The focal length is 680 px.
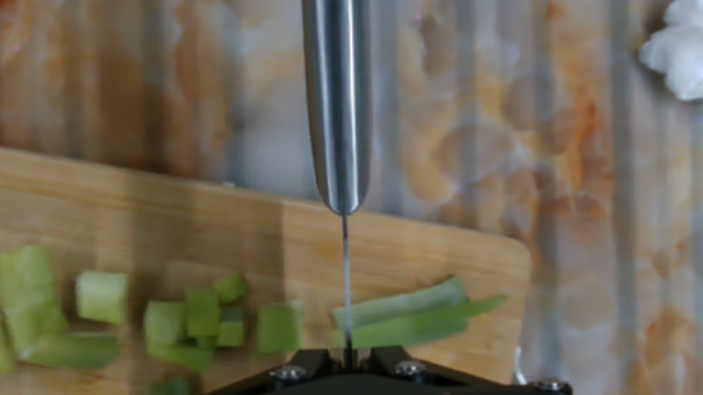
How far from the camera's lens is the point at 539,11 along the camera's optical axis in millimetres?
353

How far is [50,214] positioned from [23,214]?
0.01m

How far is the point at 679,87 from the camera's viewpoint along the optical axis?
0.34 m

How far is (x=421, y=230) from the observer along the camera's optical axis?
0.34m

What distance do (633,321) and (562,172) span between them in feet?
0.28

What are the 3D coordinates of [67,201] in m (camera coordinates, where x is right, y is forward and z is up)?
(-0.137, 0.333, -0.002)

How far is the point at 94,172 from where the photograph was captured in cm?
33.4

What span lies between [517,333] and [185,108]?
0.20 metres

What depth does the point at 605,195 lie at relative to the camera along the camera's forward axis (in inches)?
14.03

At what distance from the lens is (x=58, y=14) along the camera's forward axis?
1.140ft

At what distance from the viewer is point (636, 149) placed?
0.36 meters

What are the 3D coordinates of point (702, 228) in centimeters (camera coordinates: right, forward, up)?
(18.3, 35.8, -1.6)

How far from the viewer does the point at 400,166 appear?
35.3 centimetres

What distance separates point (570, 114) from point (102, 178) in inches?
9.35

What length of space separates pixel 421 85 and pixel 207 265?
5.55 inches

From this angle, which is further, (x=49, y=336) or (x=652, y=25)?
(x=652, y=25)

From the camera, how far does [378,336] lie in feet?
1.10

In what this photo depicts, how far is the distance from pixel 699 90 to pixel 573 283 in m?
0.12

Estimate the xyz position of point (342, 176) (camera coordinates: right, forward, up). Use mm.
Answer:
(-2, 176, 5)

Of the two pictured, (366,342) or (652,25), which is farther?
(652,25)

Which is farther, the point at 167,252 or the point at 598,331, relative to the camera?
the point at 598,331
